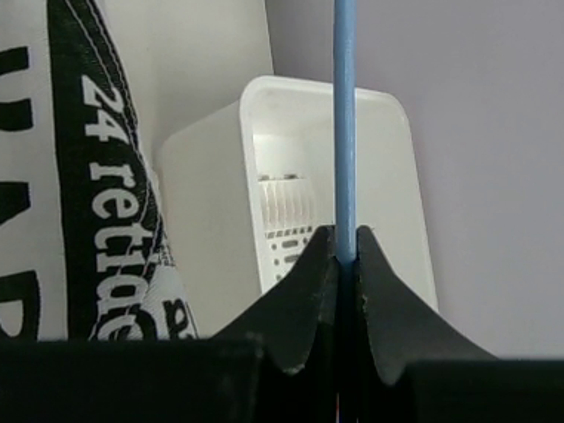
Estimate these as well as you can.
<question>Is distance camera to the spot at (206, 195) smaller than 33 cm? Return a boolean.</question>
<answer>false</answer>
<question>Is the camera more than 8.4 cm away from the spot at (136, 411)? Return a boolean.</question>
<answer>false</answer>
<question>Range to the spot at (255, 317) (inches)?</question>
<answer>about 3.6 in</answer>
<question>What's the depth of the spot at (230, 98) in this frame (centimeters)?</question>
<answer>about 71.1 cm</answer>
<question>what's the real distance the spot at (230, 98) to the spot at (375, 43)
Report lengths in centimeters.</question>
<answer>about 19.9 cm</answer>
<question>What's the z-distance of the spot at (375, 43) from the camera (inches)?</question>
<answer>about 28.5 in</answer>
